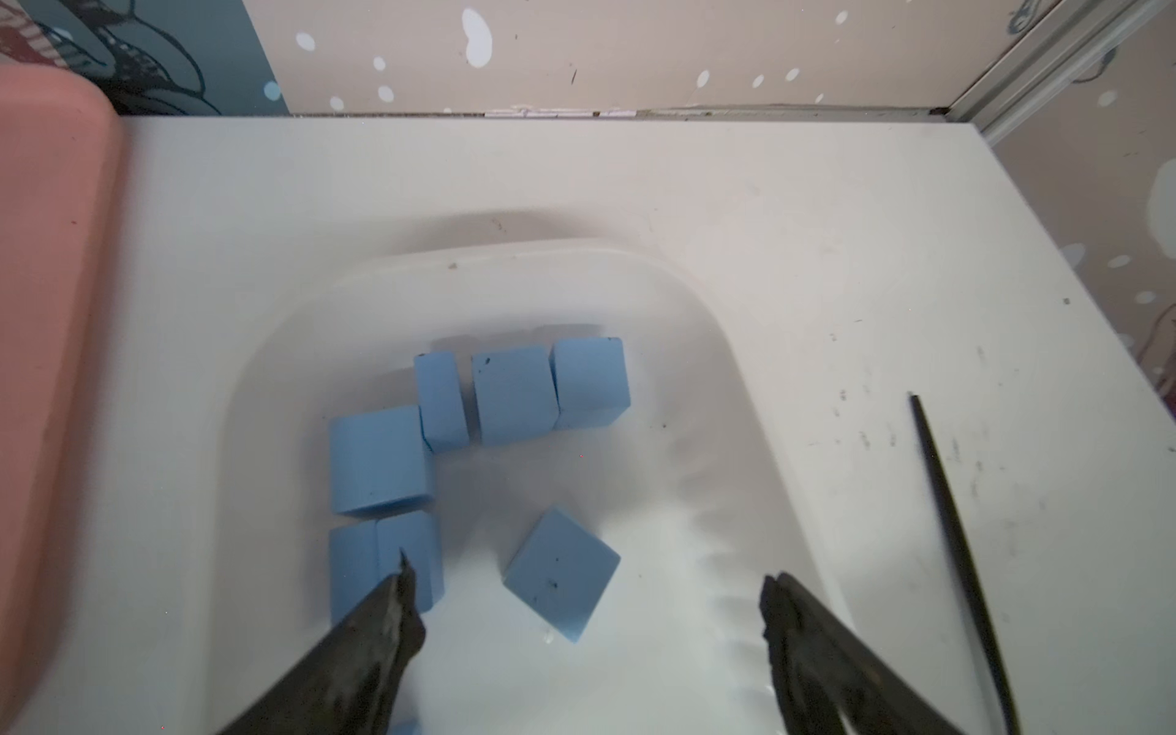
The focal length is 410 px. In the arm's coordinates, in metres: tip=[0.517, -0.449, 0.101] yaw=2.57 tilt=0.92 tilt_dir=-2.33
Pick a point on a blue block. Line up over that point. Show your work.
Blue block: at (561, 570)
Going straight down, the gripper lands at: (551, 583)
Error right in the image ~ 0.003 m
Error up in the image ~ 0.004 m
Image right, in the arm's axes = (cos(yaw), sin(yaw)) = (cos(2.57), sin(2.57)) = (-0.841, 0.541)
Image up, in the arm's axes = (-sin(yaw), cos(yaw)) = (-0.541, -0.841)
Move = error right * image right + error up * image up = 0.003 * (-0.841, 0.541) + 0.004 * (-0.541, -0.841) = (-0.005, -0.002) m
Target = tip + move = (0.517, -0.449) + (-0.005, -0.002) = (0.512, -0.451) m
Length of the move = sqrt((-0.005)**2 + (-0.002)**2) = 0.005 m
Lined up before moving (within 0.02 m)? 0.005 < 0.02, so yes
